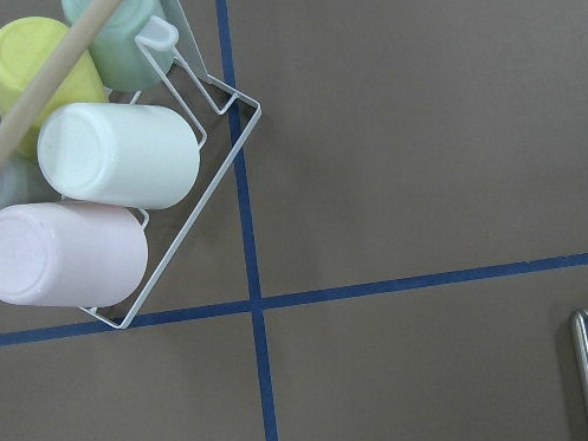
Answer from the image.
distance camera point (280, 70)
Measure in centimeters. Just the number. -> 51.1
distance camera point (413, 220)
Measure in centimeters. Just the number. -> 47.3
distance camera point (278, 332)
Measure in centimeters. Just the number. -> 45.7
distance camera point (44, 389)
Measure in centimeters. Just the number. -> 45.6
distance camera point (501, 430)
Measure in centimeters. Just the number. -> 43.0
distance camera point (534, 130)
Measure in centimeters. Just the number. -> 48.6
